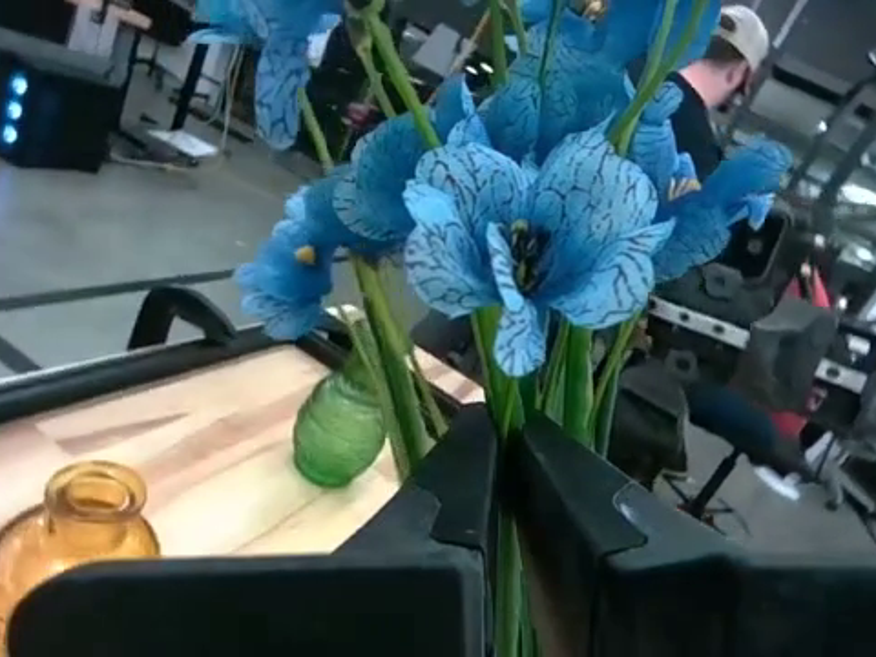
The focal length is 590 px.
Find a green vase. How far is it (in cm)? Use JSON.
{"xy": [340, 435], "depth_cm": 47.1}
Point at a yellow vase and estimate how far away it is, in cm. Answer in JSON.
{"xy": [84, 528], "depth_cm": 21.7}
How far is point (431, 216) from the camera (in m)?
0.088
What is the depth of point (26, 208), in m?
2.605
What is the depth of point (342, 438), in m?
0.472
